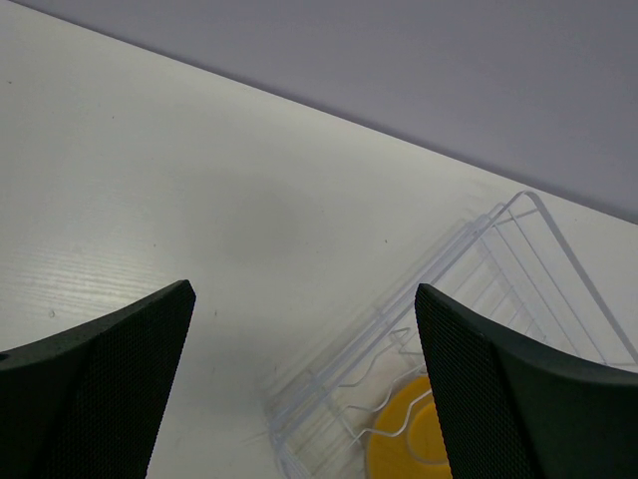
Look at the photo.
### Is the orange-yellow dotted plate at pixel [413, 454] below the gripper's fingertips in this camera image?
yes

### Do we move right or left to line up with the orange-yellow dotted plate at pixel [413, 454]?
right

